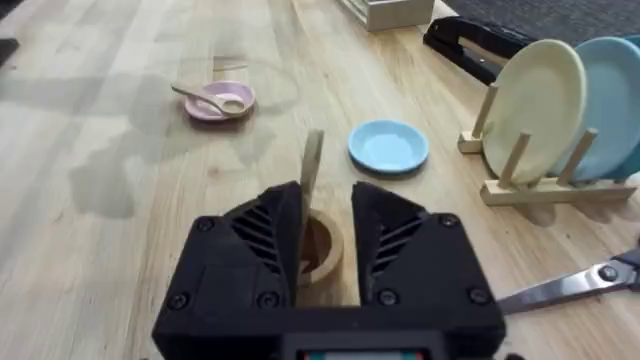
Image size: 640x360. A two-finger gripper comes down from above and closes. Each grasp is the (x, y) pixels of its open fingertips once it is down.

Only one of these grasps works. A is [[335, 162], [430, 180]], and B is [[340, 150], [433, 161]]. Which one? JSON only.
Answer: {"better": "B", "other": "slips"}

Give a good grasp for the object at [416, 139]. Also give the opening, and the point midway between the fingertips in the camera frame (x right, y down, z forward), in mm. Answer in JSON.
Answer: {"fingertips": [[341, 144], [433, 156]], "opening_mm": 90, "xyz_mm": [61, -24, 361]}

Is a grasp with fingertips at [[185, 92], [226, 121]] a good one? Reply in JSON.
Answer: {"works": false, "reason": "too_narrow"}

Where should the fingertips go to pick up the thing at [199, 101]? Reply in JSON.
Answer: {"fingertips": [[181, 110], [260, 106]]}

